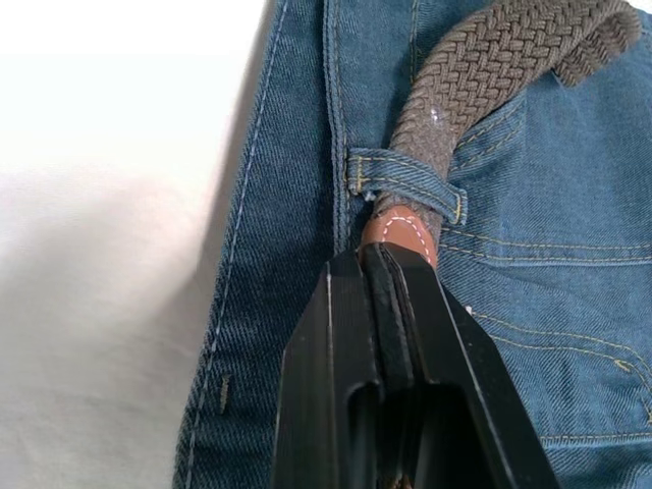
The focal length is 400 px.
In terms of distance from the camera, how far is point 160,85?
11.0cm

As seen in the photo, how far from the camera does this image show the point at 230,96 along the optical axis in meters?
0.118

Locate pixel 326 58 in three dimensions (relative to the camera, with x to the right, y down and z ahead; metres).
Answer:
(-0.001, -0.055, 0.121)

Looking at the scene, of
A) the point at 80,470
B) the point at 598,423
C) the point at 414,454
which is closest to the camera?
the point at 414,454

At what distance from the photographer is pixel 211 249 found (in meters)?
0.104

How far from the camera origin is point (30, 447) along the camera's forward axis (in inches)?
3.18

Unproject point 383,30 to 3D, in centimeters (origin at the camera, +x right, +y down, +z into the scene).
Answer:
(1.8, -7.0, 13.3)

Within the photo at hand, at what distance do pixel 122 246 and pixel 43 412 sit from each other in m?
0.039

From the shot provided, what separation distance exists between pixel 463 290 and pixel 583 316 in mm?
67

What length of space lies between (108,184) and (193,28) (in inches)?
2.17

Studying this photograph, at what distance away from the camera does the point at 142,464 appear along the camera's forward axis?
3.42 inches

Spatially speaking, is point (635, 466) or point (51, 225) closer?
point (51, 225)

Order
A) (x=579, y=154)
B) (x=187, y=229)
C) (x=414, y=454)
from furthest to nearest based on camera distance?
(x=579, y=154) → (x=187, y=229) → (x=414, y=454)

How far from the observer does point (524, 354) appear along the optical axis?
0.432ft

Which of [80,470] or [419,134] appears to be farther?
[419,134]

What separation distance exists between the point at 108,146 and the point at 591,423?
6.94 inches

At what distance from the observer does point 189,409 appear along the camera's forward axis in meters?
0.090

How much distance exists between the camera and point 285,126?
113 millimetres

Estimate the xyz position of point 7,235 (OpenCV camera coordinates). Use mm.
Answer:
(-71, -1, 87)

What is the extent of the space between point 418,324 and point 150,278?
0.068m

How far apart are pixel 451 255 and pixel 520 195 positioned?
4.5cm

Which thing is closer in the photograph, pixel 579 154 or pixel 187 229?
pixel 187 229

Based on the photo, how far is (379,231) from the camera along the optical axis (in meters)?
0.100
